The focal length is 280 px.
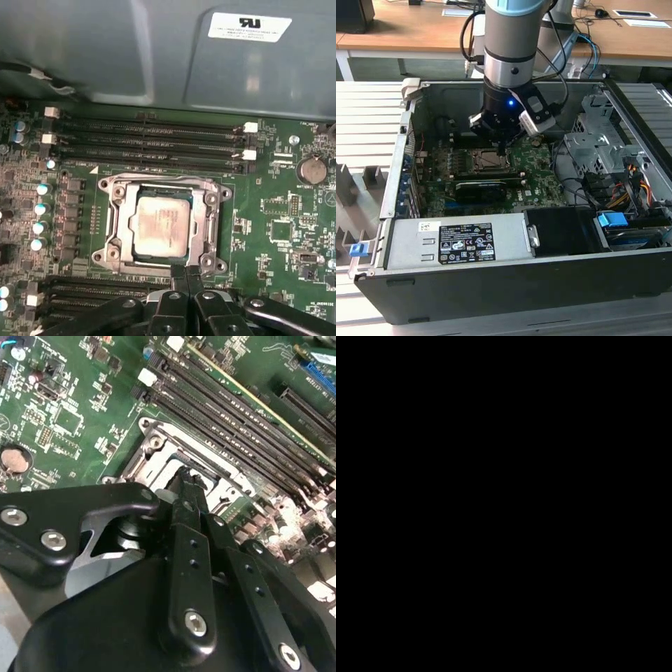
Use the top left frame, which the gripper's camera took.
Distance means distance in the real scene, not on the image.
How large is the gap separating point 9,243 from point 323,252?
243 millimetres

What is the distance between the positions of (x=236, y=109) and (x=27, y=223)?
0.602 feet

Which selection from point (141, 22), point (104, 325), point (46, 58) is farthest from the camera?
point (46, 58)

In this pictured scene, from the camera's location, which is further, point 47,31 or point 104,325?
point 47,31

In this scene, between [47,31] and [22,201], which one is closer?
[47,31]

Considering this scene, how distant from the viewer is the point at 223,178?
217 mm

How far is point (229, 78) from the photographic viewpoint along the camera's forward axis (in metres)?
0.162

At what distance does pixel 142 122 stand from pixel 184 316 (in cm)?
15.1

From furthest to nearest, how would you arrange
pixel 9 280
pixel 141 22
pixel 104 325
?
pixel 9 280 > pixel 141 22 > pixel 104 325

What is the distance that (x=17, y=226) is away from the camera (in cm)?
21.1

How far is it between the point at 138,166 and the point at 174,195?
0.119 ft

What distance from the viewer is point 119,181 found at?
0.213 metres

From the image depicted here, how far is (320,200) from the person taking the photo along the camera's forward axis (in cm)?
21.7

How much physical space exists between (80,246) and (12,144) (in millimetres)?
96

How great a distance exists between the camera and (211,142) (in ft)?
0.704

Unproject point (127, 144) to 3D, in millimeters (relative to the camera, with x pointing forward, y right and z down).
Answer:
(215, -31, -18)

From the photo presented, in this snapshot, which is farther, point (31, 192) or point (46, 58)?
point (31, 192)

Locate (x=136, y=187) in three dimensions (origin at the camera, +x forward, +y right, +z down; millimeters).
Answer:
(208, -23, 14)

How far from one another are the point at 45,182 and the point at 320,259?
0.215 metres

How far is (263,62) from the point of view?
13.9 centimetres

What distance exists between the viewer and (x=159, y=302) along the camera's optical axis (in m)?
0.106

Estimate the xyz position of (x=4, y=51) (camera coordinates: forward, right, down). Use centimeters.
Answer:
(15.4, -9.1, -6.5)

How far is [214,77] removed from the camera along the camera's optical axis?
0.161 m
